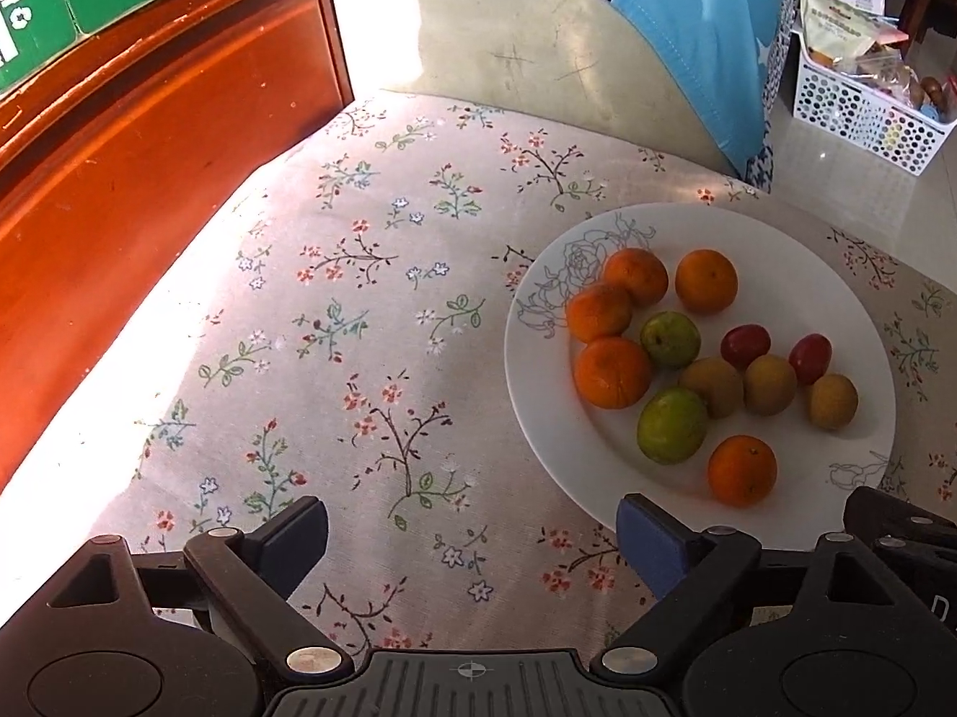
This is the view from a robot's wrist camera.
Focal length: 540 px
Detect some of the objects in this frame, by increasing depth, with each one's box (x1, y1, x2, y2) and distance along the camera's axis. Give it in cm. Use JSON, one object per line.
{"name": "orange tangerine", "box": [707, 435, 778, 507], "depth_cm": 19.6}
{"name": "green fruit", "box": [637, 387, 709, 465], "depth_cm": 20.8}
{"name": "brown kiwi fruit", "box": [808, 373, 859, 431], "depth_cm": 20.8}
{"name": "brown kiwi fruit", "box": [744, 354, 798, 416], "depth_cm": 21.6}
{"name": "brown kiwi fruit", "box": [678, 357, 744, 419], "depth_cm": 21.8}
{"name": "white plate", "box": [505, 203, 896, 549], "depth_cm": 22.3}
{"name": "orange tangerine", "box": [573, 337, 653, 409], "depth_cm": 22.4}
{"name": "green fruit", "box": [640, 311, 701, 369], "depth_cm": 22.5}
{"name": "red date fruit", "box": [788, 334, 832, 386], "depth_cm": 22.5}
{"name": "red date fruit", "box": [720, 324, 772, 372], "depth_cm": 23.5}
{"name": "orange tangerine", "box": [565, 282, 632, 344], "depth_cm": 23.6}
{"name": "orange tangerine", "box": [601, 248, 669, 308], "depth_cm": 24.6}
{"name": "orange tangerine", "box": [674, 249, 738, 315], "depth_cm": 24.6}

